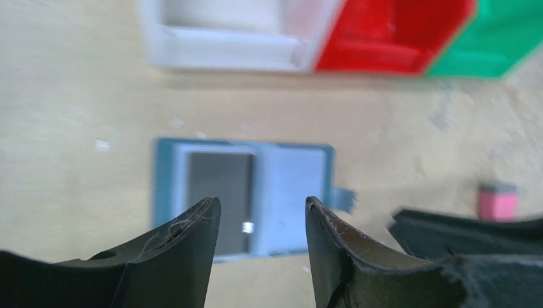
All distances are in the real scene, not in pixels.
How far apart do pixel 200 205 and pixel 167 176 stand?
0.345ft

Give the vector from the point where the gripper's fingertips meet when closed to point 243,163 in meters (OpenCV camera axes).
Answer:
(-0.020, -0.019, 0.087)

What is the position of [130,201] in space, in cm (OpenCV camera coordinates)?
(-11.1, 3.4, 20.9)

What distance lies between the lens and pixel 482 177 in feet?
1.17

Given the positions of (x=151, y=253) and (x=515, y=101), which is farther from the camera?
(x=515, y=101)

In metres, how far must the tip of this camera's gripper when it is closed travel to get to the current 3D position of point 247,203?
0.09

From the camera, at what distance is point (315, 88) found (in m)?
0.26

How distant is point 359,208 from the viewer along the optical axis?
288mm

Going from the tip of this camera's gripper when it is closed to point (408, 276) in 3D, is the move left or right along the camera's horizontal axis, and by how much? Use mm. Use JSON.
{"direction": "right", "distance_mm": 28}

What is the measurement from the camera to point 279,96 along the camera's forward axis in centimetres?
24.4

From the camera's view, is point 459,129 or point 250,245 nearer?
point 250,245

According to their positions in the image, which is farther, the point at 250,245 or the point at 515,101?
the point at 515,101

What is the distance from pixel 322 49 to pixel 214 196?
14.2cm

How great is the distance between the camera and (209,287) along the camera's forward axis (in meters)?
0.24

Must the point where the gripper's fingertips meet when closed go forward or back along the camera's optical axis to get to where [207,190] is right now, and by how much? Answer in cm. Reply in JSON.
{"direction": "forward", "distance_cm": 7.7}

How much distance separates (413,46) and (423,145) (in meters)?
0.12

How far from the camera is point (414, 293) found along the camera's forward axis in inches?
1.56

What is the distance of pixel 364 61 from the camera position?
0.23 m

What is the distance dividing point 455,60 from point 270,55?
0.18 meters

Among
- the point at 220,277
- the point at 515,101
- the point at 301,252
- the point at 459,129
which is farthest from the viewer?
the point at 515,101

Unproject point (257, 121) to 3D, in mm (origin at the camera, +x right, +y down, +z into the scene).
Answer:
(-16, -30, 239)

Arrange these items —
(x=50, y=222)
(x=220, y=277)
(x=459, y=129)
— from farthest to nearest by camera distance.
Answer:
(x=459, y=129), (x=220, y=277), (x=50, y=222)

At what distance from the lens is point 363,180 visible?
0.29m

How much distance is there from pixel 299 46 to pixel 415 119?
0.589 ft

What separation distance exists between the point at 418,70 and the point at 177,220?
0.25 m

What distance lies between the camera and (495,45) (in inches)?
10.58

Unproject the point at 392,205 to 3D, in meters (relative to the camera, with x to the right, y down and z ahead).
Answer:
(0.129, 0.053, 0.304)
